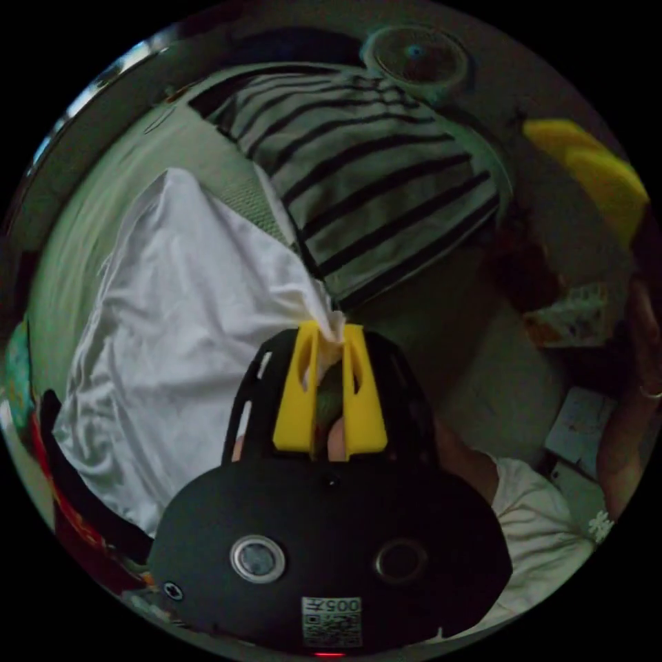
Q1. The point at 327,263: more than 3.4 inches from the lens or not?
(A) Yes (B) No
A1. (A)

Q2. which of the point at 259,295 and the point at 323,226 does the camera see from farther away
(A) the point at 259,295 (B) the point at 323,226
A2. (A)

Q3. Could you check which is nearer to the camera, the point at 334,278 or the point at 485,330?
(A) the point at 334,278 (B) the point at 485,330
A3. (A)

